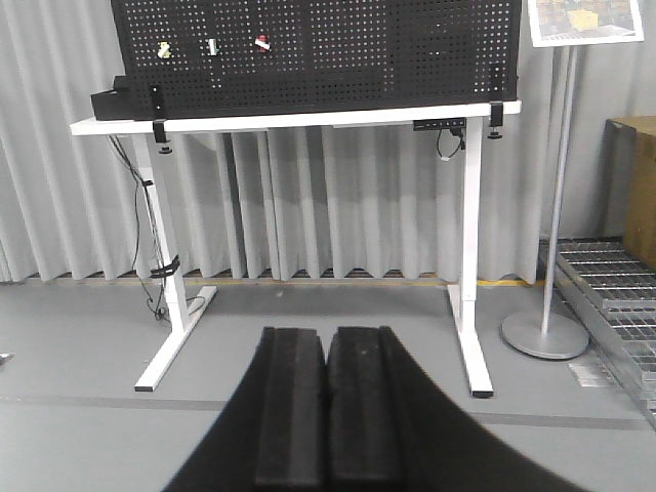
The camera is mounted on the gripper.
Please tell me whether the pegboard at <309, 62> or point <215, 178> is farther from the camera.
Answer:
Point <215, 178> is the more distant one.
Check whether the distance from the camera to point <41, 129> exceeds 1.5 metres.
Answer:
yes
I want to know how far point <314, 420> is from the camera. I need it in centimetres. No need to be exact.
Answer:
9 centimetres, roughly.
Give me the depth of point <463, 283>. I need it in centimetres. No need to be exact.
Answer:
The camera is 169 centimetres from point <463, 283>.
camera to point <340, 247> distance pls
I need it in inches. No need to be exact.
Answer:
About 85 inches from the camera.
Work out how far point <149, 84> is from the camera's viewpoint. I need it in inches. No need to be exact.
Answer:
52 inches or so.
